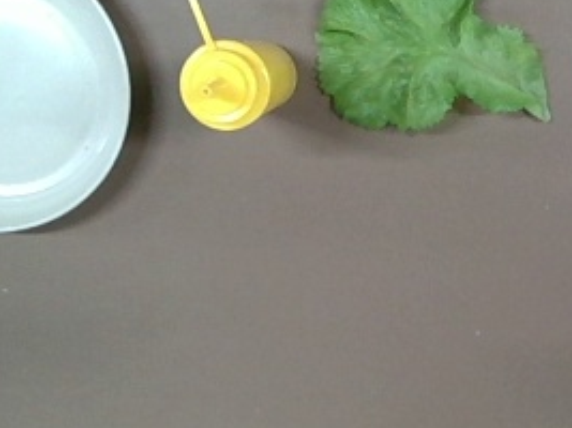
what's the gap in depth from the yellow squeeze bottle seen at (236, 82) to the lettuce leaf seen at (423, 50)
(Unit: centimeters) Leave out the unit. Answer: 11.7
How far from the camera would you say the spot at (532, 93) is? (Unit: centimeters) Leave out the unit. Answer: 55.1
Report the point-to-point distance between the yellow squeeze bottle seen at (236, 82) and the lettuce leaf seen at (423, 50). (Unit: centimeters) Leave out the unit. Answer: 17.1
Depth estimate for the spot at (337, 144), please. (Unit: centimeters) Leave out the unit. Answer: 59.0
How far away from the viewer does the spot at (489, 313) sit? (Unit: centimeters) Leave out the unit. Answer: 59.4
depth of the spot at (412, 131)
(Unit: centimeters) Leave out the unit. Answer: 57.9
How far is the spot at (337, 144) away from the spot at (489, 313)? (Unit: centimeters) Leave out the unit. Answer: 16.5
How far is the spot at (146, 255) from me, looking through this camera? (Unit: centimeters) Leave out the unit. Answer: 62.6
